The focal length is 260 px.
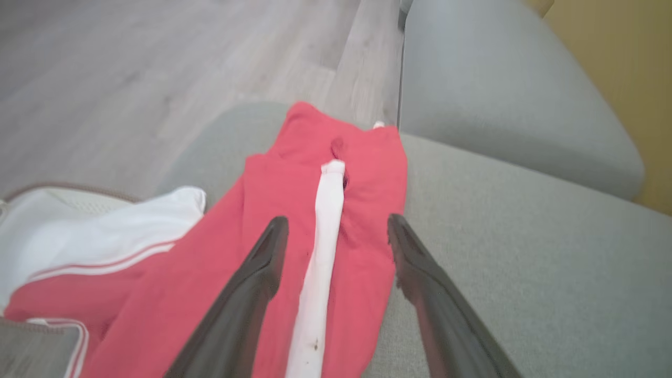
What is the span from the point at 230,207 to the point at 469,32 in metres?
0.862

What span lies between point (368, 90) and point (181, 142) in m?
0.756

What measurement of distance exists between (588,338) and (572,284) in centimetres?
5.7

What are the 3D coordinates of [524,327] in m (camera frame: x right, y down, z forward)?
(0.184, 0.124, 0.242)

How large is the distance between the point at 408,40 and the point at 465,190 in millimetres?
1053

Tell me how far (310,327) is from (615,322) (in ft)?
1.103

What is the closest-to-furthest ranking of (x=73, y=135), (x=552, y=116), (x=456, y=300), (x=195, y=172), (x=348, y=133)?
1. (x=456, y=300)
2. (x=195, y=172)
3. (x=348, y=133)
4. (x=552, y=116)
5. (x=73, y=135)

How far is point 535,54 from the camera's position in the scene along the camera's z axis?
71.9cm

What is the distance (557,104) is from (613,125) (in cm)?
18.8

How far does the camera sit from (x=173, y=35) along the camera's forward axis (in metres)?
1.047

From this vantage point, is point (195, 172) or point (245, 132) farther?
point (245, 132)

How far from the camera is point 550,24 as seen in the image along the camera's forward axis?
44.25 inches

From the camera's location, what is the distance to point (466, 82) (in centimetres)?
58.4

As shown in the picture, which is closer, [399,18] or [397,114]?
[397,114]

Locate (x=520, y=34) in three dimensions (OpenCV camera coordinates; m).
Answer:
(0.591, -0.532, 0.792)

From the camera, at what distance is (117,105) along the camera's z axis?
2.623ft

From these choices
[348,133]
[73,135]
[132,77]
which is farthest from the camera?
[132,77]

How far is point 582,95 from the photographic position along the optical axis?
0.646 meters

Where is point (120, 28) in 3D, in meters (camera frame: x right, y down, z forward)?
(-0.895, -0.717, 1.013)

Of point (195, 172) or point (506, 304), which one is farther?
point (195, 172)

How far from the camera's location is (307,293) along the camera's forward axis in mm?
195

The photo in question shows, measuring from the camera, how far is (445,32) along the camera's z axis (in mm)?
764

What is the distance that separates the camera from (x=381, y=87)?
1.137m
